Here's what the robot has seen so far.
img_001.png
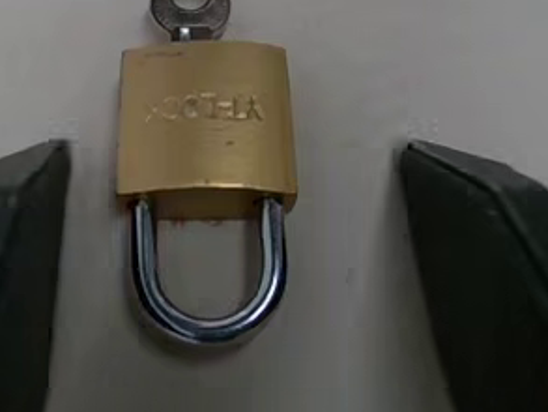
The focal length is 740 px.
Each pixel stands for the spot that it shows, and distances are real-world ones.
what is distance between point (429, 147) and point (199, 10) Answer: 3.6 centimetres
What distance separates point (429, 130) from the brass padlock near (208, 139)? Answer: 3.0 centimetres
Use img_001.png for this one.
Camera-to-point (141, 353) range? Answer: 8.6 centimetres
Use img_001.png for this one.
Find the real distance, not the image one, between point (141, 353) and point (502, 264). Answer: 4.0 centimetres
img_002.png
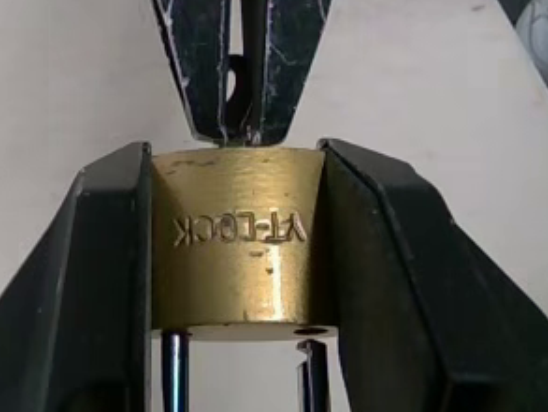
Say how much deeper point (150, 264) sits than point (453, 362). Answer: 2.3 centimetres
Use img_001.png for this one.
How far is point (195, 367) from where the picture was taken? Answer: 8.6 centimetres
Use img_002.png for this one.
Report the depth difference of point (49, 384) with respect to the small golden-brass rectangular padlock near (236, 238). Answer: -2.6 centimetres
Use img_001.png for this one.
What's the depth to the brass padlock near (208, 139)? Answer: 9.1 centimetres
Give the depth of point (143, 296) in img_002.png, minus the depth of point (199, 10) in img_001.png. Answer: -3.2 centimetres
